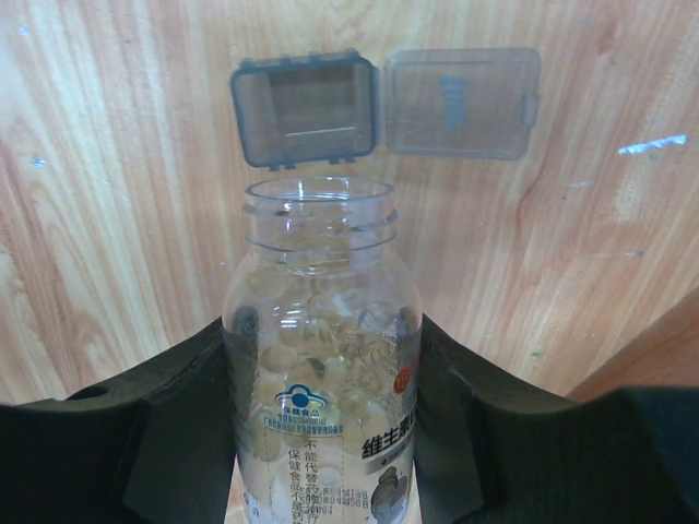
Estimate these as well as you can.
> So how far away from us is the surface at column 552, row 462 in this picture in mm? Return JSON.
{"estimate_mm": 48}
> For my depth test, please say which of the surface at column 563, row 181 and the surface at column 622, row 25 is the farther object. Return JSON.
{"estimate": "surface at column 563, row 181"}
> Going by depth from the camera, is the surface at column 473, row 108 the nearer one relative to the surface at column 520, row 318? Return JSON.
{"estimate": true}
